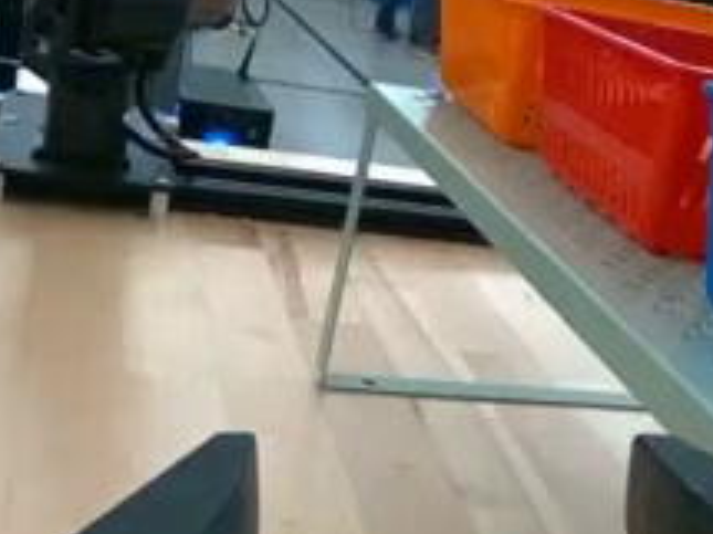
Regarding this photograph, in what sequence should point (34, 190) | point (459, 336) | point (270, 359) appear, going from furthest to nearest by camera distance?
point (34, 190), point (459, 336), point (270, 359)

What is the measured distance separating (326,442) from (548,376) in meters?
0.166

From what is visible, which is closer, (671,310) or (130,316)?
(671,310)

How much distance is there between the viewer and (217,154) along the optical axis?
81.4 centimetres

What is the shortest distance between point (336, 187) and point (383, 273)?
4.88 inches

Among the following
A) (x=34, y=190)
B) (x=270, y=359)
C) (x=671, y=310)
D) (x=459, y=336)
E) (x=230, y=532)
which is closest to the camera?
(x=230, y=532)

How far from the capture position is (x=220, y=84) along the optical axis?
288.5 centimetres

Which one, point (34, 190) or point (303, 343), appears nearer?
point (303, 343)

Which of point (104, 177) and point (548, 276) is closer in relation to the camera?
point (548, 276)

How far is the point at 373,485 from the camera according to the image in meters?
0.469

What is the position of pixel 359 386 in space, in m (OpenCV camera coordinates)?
(0.002, 0.061, 0.551)

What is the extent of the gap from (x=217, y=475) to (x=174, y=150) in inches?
27.92

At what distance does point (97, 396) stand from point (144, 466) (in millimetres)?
60

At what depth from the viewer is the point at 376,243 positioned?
2.505 feet

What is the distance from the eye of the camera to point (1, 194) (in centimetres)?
70.7

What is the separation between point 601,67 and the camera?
0.350 metres

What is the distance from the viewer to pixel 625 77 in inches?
13.20

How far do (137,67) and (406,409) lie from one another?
32.8 cm

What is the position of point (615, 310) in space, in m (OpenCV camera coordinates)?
(0.066, 0.011, 0.274)

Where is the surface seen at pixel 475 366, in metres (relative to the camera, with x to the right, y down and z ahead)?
(0.067, 0.056, 0.602)

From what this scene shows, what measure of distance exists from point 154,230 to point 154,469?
283 mm

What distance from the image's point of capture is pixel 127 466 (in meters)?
0.448

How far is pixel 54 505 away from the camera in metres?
0.411
